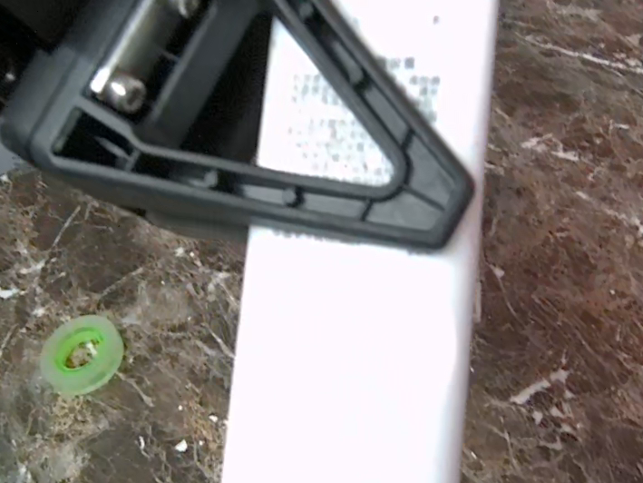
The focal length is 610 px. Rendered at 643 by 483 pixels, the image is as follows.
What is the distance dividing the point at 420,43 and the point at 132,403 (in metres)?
0.32

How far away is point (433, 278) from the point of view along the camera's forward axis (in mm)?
119

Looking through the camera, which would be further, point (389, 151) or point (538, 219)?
point (538, 219)

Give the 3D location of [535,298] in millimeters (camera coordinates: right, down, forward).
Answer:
(140, 35, 394)

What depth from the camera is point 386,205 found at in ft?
0.39

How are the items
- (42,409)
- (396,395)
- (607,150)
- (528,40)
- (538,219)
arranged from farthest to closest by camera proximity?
(528,40), (607,150), (538,219), (42,409), (396,395)

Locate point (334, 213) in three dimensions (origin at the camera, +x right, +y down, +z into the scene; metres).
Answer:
(0.003, -0.005, 0.118)

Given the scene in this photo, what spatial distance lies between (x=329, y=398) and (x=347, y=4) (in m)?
0.08

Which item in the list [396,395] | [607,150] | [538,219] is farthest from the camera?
[607,150]

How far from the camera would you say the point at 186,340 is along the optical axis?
0.41 metres

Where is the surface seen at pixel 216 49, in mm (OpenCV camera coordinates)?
(-22, -38, 130)

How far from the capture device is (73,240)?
48.2cm

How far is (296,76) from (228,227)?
36 millimetres

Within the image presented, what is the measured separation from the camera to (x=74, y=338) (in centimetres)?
40.9

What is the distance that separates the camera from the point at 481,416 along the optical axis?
349 mm

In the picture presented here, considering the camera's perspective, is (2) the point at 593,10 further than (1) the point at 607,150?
Yes

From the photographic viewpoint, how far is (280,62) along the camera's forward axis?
13.4cm

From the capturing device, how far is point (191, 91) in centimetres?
12.9

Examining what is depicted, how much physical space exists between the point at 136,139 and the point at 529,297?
1.082 feet

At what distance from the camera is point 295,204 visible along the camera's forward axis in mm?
120

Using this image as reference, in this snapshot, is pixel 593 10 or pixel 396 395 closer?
pixel 396 395

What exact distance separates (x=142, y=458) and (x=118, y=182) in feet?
0.93

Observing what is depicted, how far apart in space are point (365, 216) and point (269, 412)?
0.136 feet
